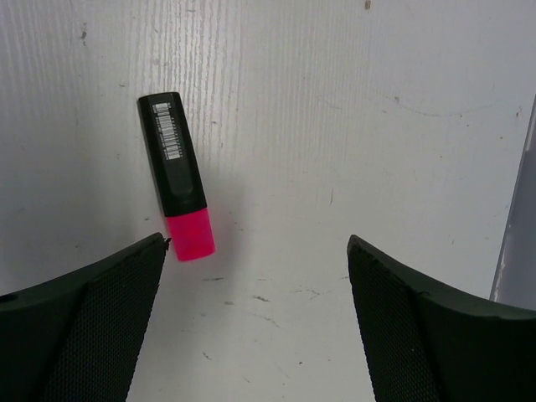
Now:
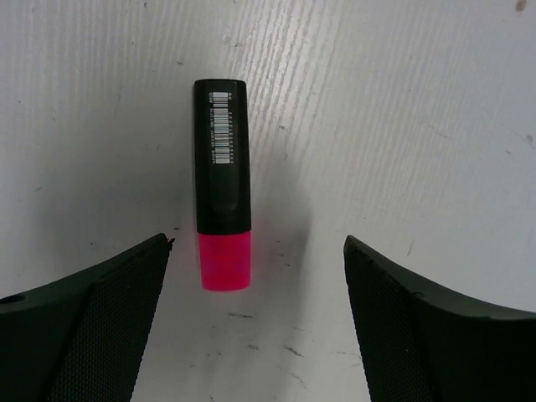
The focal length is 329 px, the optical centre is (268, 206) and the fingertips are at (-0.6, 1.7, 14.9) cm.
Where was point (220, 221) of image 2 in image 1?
[181, 204]
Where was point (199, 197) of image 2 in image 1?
[161, 188]
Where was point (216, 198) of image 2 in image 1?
[174, 186]
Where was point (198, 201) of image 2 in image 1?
[160, 192]
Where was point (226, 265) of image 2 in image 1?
[193, 238]
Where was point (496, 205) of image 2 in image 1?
[385, 153]
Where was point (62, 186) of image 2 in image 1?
[40, 203]
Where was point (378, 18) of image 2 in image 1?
[269, 28]
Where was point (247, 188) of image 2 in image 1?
[197, 174]
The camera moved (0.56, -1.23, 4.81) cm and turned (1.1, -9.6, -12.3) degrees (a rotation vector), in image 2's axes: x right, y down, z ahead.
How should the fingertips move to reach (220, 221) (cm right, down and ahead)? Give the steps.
Same point in image 1: (181, 204)
Lens distortion: small
Without the rotation = (181, 204) rotated by (-1.1, 9.6, 12.3) degrees = (239, 198)
Disparity in y = 198 - 221 = -23 px
Pixels from centre = 198 - 206 = -8 px
Depth = (focal length × move down - pixels from centre × move ahead) / disparity = (329 × (-1.23) - (-8) × 4.81) / (-23) = (-404.67 - (-38.48)) / (-23) = -366.19 / (-23) = 15.9 cm
Right of the camera = (x - centre x) × depth / focal length = (220 - 268) × 15.9 / 329 = -2.3 cm
Down from the camera = (y - centre y) × depth / focal length = (221 - 206) × 15.9 / 329 = 0.7 cm
From the fingertips = (right, down, depth) - fingertips = (-2.3, 0.7, 15.9) - (-0.6, 1.7, 14.9) = (-1.7, -1.0, 1.0) cm
Would the fingertips close on that exact spot? maybe
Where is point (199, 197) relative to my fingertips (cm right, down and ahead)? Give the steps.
Same point in image 1: (161, 188)
Lens distortion: small
Without the rotation = (161, 188) rotated by (-1.1, 9.6, 12.3) degrees = (224, 179)
Disparity in x = 224 - 199 = 25 px
Pixels from centre = 224 - 268 = -44 px
Depth = (focal length × move right - pixels from centre × move ahead) / disparity = (329 × 0.56 - (-44) × 4.81) / 25 = (184.24 - (-211.64)) / 25 = 395.88 / 25 = 15.8 cm
Right of the camera = (x - centre x) × depth / focal length = (199 - 268) × 15.8 / 329 = -3.3 cm
Down from the camera = (y - centre y) × depth / focal length = (197 - 206) × 15.8 / 329 = -0.4 cm
From the fingertips = (right, down, depth) - fingertips = (-3.3, -0.4, 15.8) - (-0.6, 1.7, 14.9) = (-2.7, -2.1, 0.9) cm
Would the fingertips close on that exact spot? no
